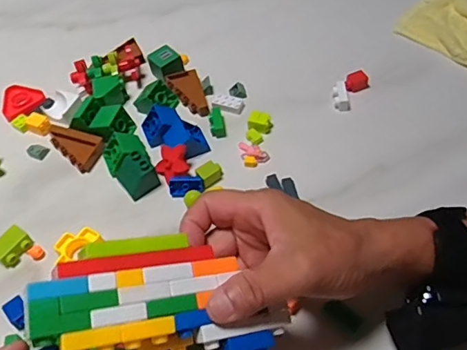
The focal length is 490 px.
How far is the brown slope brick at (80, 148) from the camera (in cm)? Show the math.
Opposite edges: (49, 133), (104, 148)
Real size ~ 6.0 cm
Size in pixels = sqrt((104 - 49)**2 + (148 - 133)**2) = 57 px
Distance from the camera = focal length * real size / size in pixels = 490 * 6.0 / 57 = 51.6 cm
